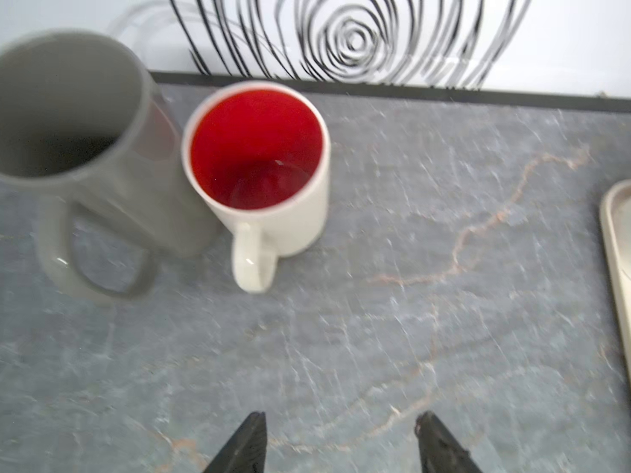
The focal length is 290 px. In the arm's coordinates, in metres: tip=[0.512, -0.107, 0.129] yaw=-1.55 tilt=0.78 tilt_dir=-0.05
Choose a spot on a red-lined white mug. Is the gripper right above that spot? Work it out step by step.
Red-lined white mug: at (259, 150)
Where the gripper would land: (329, 390)
Error right in the image ≈ -0.058 m
Error up in the image ≈ 0.167 m
Image right, in the arm's axes = (cos(yaw), sin(yaw)) = (cos(-1.55), sin(-1.55)) = (0.021, -1.000)
Image up, in the arm's axes = (-sin(yaw), cos(yaw)) = (1.000, 0.021)
Move = error right × image right + error up × image up = -0.058 × (0.021, -1.000) + 0.167 × (1.000, 0.021) = (0.166, 0.062) m
Goal = tip + move = (0.512, -0.107) + (0.166, 0.062) = (0.678, -0.045) m
Distance to move = √(0.166² + 0.062²) = 0.177 m
Lined up (within 0.02 m)? 0.177 ≥ 0.02, so no
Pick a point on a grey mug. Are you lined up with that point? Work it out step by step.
Grey mug: at (60, 110)
Where the gripper would land: (329, 390)
Error right in the image ≈ -0.150 m
Error up in the image ≈ 0.142 m
Image right, in the arm's axes = (cos(yaw), sin(yaw)) = (cos(-1.55), sin(-1.55)) = (0.021, -1.000)
Image up, in the arm's axes = (-sin(yaw), cos(yaw)) = (1.000, 0.021)
Move = error right × image right + error up × image up = -0.150 × (0.021, -1.000) + 0.142 × (1.000, 0.021) = (0.139, 0.153) m
Goal = tip + move = (0.512, -0.107) + (0.139, 0.153) = (0.651, 0.046) m
Distance to move = √(0.139² + 0.153²) = 0.207 m
Lined up (within 0.02 m)? 0.207 ≥ 0.02, so no
